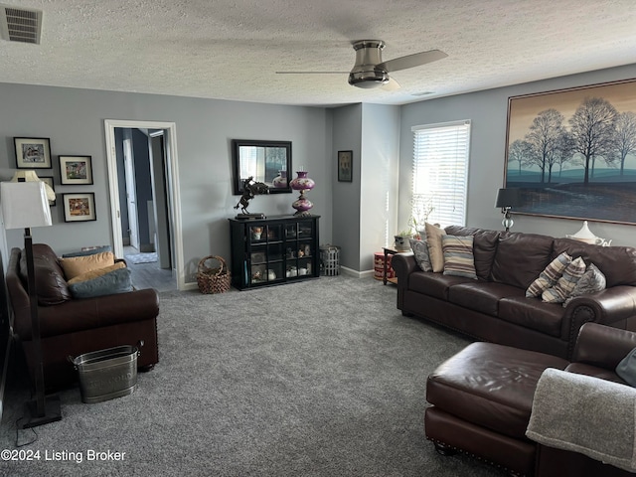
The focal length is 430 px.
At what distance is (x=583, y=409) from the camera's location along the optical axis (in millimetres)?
1741

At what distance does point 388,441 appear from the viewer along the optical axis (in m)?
2.47

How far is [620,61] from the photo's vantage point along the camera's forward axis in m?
3.66

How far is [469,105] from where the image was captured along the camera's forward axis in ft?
17.2

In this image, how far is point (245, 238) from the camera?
5582 millimetres

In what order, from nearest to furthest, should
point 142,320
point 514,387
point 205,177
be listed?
point 514,387
point 142,320
point 205,177

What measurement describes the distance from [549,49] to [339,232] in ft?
12.7

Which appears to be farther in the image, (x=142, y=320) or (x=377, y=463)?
(x=142, y=320)

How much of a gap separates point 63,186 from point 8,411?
2.81 m

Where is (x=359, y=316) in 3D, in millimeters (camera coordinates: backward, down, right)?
(-4598, 837, 442)

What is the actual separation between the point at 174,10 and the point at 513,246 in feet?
11.4

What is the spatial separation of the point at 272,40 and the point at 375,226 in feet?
12.0

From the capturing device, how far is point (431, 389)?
2.32m

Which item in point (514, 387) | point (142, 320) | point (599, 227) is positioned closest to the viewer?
point (514, 387)

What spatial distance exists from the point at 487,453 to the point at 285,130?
5017 millimetres

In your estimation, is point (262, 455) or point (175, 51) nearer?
point (262, 455)

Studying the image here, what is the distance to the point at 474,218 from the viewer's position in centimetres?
532

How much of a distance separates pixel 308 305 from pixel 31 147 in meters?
3.47

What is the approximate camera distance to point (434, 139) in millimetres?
5781

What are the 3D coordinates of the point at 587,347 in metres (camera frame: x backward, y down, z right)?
(-2.41, 0.61, 1.52)

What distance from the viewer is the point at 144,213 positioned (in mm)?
8180

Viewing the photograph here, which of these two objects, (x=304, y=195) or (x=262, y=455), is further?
(x=304, y=195)

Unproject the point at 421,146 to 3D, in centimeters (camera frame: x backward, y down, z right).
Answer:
(-599, -128, 145)
